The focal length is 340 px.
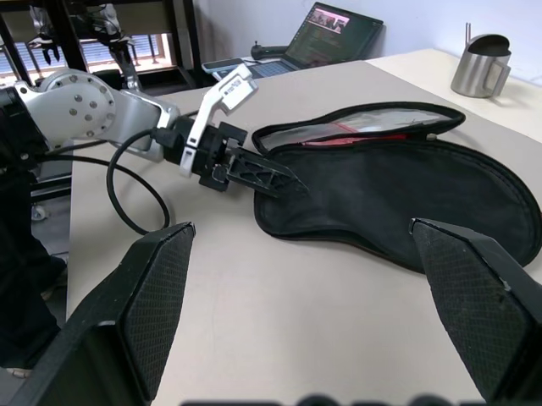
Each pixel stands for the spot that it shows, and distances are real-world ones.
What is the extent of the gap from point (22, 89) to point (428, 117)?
0.491m

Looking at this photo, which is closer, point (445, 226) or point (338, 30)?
point (445, 226)

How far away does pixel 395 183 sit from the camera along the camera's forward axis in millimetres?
387

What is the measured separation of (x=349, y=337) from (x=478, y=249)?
21.6 cm

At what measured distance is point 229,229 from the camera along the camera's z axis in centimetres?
36.2

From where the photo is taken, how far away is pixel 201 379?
24.4 centimetres

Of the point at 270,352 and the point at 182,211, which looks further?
the point at 182,211

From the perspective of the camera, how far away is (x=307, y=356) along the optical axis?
10.09 inches

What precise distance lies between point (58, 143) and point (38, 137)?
0.66 inches

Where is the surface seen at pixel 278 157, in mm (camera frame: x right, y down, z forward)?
(19, -54, 438)

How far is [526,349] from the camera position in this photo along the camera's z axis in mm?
61

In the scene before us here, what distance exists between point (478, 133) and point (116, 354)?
589mm

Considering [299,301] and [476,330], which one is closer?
[476,330]

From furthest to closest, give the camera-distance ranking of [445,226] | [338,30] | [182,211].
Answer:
[338,30] → [182,211] → [445,226]

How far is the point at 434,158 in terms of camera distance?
421 millimetres

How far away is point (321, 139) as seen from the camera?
437 mm

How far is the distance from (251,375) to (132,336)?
0.694 feet

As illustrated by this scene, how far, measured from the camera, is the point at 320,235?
0.331 meters

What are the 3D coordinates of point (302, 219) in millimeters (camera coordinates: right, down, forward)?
(40, 21, 348)

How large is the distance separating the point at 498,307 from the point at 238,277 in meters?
0.264

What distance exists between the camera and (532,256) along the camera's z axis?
30.5 cm

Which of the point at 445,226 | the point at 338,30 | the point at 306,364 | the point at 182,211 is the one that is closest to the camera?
the point at 445,226

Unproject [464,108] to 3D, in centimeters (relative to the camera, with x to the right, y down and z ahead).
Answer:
(35.6, -16.0, 58.8)
